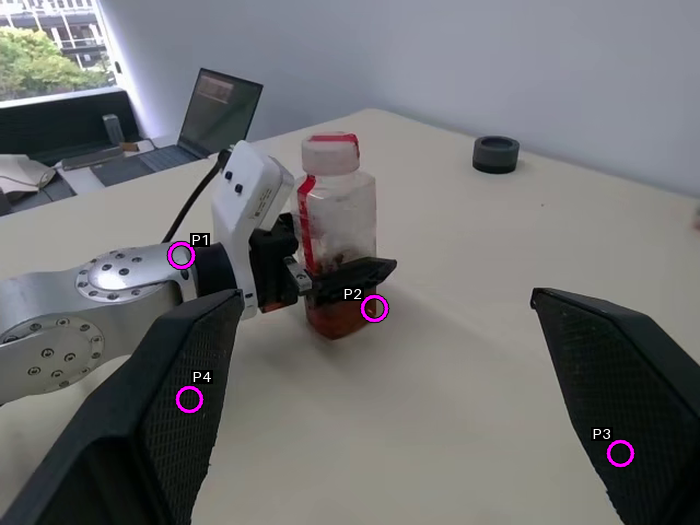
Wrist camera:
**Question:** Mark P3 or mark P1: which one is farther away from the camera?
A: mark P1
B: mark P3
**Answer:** A

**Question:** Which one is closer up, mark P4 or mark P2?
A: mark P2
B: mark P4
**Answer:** B

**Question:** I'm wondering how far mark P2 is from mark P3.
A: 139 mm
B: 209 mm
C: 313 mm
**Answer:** C

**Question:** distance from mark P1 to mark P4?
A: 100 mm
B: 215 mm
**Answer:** B

